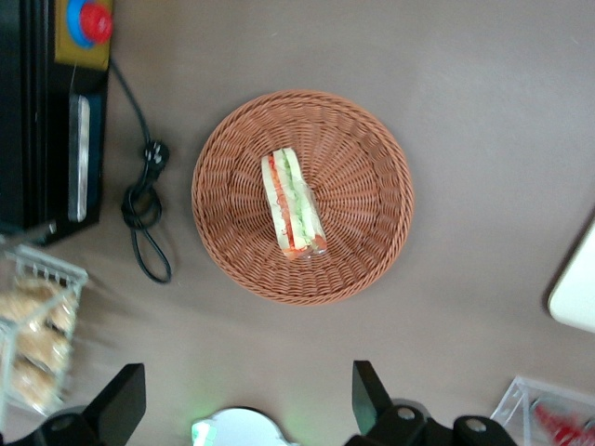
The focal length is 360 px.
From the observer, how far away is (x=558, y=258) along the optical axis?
521 mm

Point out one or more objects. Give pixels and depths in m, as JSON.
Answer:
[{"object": "tray", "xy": [576, 288], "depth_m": 0.528}, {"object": "sandwich", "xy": [293, 204], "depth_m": 0.436}, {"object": "basket", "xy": [363, 149], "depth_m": 0.490}]

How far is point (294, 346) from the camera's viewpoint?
609mm

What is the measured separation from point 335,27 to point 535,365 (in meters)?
0.60

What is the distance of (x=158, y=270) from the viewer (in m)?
0.59

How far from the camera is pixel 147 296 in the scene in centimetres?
60.7

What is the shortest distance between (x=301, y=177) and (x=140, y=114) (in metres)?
0.26

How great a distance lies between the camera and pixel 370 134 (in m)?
0.45

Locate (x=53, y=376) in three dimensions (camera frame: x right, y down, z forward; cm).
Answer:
(-43.1, 26.1, 62.7)

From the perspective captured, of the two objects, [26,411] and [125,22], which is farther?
[26,411]

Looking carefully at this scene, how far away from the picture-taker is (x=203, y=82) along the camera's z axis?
0.49 m

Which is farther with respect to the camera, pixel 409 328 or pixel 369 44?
pixel 409 328

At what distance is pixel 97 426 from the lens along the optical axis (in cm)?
10.5

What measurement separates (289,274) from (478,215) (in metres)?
0.29

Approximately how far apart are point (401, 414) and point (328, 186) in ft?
1.35

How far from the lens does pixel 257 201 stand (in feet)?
1.72

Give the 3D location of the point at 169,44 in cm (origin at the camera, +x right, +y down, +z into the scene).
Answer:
(-17.5, -24.7, 48.2)
